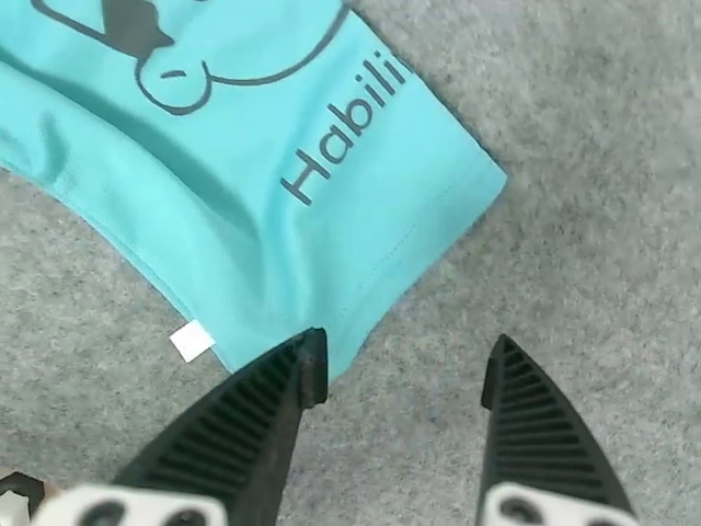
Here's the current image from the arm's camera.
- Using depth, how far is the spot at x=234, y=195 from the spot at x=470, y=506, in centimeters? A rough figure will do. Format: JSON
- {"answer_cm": 21}
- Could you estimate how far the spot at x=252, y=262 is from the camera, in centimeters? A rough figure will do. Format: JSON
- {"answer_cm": 23}
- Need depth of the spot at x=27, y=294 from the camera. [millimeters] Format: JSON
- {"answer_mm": 213}
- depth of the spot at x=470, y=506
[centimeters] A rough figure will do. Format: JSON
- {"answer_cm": 28}
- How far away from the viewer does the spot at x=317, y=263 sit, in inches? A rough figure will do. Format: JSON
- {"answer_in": 9}
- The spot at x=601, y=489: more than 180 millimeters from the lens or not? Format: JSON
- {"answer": false}
